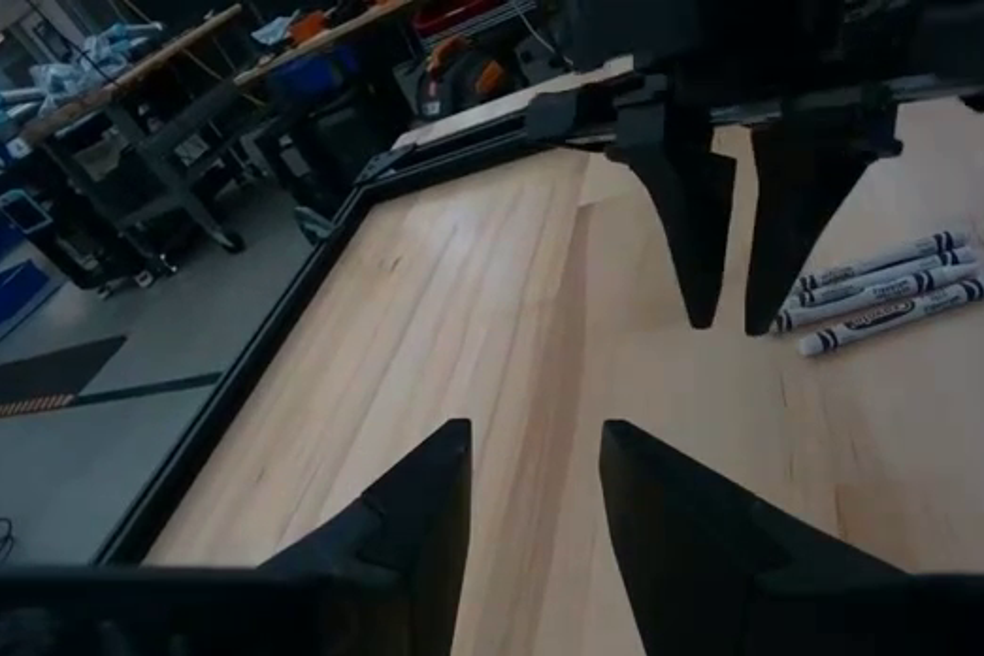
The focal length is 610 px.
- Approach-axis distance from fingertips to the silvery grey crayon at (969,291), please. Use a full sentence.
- Depth-wise, along the approach, the silvery grey crayon at (969,291) lies in front of the fingers by 15.6 cm.
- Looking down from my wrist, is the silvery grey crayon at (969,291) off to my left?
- no
